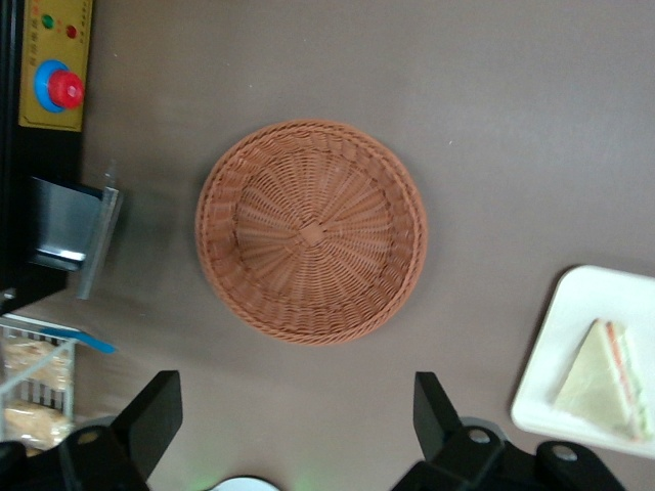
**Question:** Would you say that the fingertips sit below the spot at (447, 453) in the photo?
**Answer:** no

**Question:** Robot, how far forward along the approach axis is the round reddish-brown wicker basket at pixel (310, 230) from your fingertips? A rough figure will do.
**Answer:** 38 cm

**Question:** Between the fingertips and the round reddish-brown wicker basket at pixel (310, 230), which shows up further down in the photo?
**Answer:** the fingertips

